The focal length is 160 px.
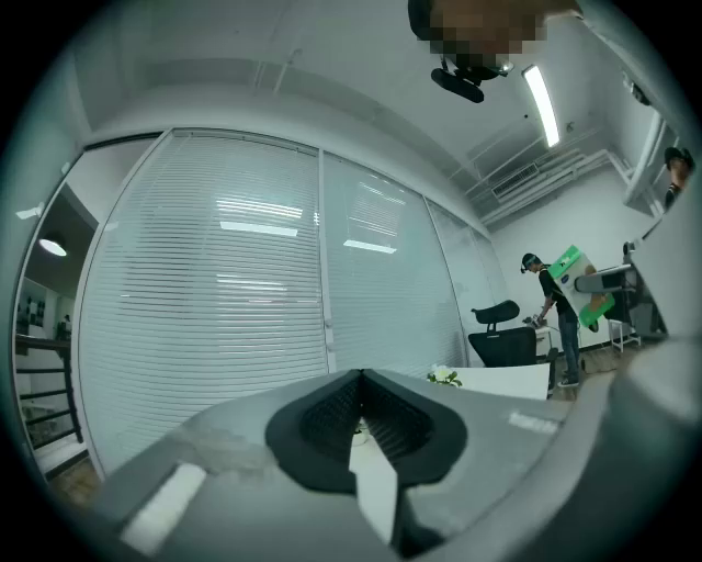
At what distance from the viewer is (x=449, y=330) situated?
1.043 meters

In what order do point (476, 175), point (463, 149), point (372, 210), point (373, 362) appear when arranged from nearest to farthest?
1. point (373, 362)
2. point (372, 210)
3. point (463, 149)
4. point (476, 175)

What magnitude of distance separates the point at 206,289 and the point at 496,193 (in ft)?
11.769

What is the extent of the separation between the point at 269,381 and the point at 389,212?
47.13 inches

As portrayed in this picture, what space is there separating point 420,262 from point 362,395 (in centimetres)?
112.2

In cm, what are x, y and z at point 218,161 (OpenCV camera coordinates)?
(-72.7, -65.4, 63.2)

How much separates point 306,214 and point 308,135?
0.819 metres

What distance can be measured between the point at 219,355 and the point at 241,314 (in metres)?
0.163

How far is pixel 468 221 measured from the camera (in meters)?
2.065

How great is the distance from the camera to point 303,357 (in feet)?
1.908

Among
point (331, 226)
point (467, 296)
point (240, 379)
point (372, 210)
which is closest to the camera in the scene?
point (240, 379)

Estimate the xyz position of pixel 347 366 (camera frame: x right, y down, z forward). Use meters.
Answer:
(-0.024, 0.352, 0.649)

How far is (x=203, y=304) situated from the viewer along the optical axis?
468 mm

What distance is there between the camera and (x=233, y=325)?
0.502 meters

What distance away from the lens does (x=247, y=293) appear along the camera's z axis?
1.833 feet

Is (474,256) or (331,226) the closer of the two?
(331,226)

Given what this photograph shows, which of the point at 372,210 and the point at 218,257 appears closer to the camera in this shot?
the point at 218,257

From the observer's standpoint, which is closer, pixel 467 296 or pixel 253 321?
pixel 253 321

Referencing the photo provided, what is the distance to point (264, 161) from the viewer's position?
772 millimetres

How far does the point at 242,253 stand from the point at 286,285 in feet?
0.746

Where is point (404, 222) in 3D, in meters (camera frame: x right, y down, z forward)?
(0.385, -0.449, 1.169)

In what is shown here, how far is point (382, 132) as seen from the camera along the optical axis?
1.718 meters

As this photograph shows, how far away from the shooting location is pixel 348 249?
83.8 cm
